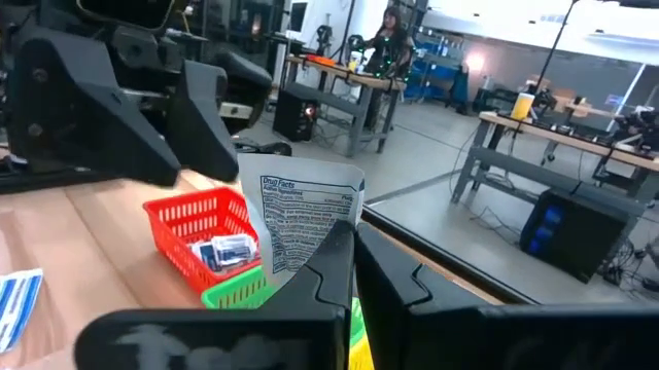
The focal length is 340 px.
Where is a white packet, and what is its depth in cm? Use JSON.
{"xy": [300, 221], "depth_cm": 11.2}
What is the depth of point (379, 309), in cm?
7.6
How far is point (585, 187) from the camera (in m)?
2.29
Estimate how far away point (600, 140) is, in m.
2.44
